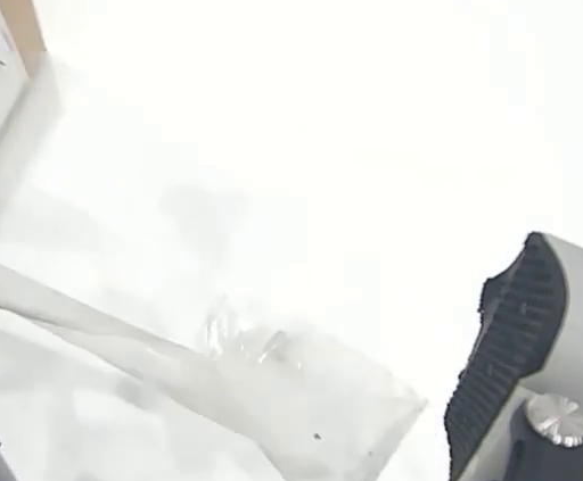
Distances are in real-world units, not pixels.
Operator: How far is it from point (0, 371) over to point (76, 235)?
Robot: Straight line: 6.6 cm.
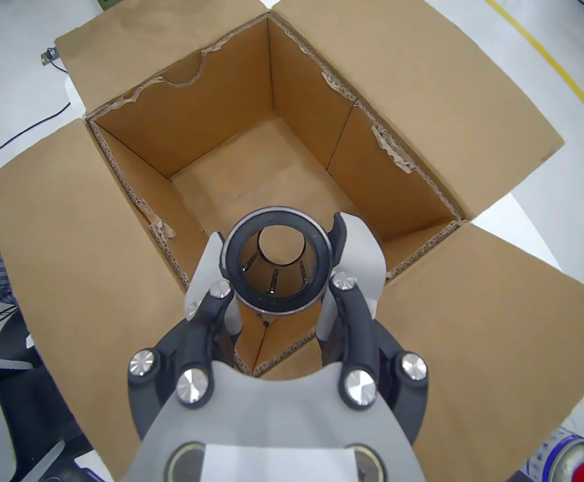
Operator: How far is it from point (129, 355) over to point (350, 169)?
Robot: Straight line: 31.1 cm.
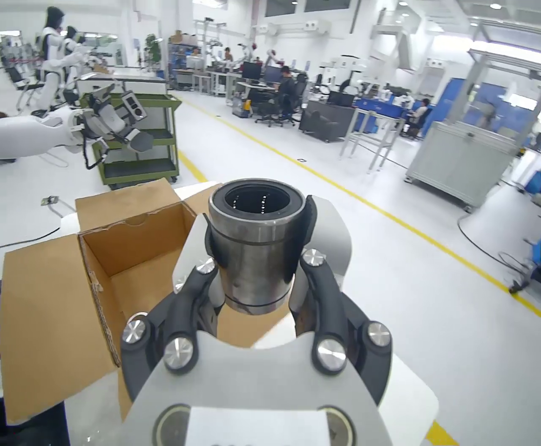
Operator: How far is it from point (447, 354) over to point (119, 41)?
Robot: Straight line: 844.5 cm.
